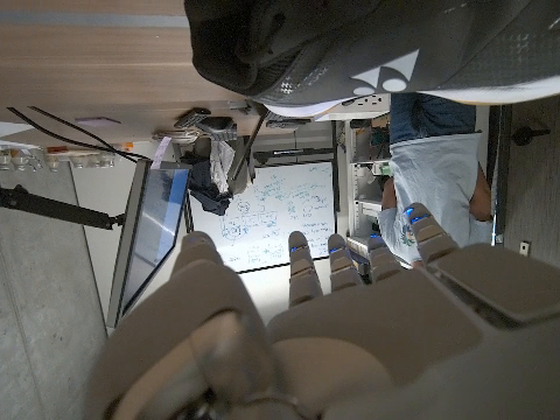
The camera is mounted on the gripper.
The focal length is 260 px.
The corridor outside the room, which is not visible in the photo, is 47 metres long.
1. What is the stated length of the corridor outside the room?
47 metres
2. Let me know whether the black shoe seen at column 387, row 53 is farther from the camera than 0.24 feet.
yes
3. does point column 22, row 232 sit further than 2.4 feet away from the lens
yes
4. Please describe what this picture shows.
The picture shows an upside-down view of a room from behind a robotic hand, with a dark shoe close to the camera, a monitor on an arm, a whiteboard covered in writing and a person in a light-coloured shirt.
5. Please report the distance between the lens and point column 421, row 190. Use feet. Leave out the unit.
4.1
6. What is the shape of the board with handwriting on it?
Rectangular
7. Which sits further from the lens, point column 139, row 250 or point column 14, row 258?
point column 14, row 258
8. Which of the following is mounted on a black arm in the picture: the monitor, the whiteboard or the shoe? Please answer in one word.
Monitor
